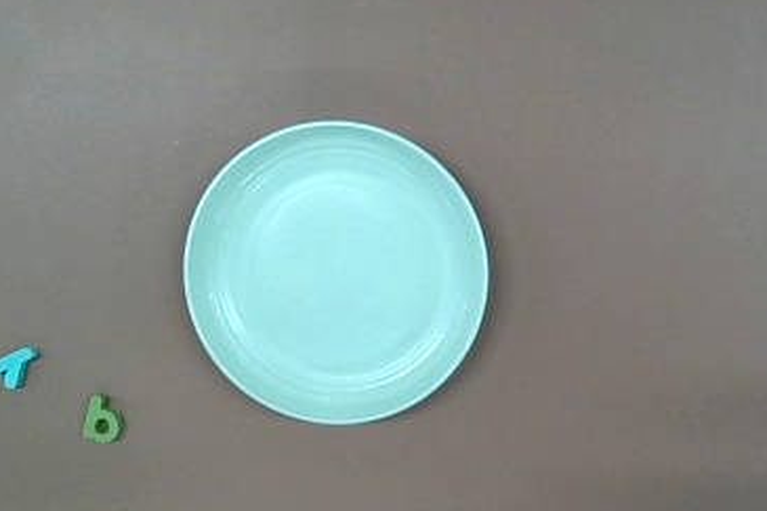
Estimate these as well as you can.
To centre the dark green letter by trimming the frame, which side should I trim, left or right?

right

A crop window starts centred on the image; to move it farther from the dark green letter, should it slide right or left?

right

